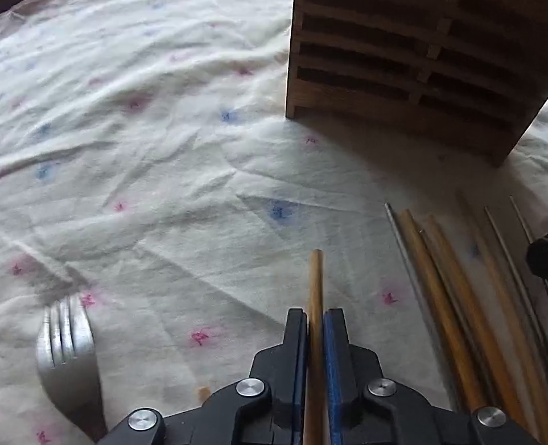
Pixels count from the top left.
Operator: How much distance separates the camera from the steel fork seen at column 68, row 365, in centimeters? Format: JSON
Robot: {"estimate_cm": 11.7}
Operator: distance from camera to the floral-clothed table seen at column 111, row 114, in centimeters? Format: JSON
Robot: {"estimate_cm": 21.1}
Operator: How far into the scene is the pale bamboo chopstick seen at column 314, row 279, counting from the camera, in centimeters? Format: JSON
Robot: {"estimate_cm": 15.3}
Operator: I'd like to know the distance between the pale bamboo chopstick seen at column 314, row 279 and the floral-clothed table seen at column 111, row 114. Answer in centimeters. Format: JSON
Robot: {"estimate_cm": 16.9}
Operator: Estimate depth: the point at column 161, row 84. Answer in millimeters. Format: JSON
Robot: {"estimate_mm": 227}
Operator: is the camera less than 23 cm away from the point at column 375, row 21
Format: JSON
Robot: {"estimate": true}
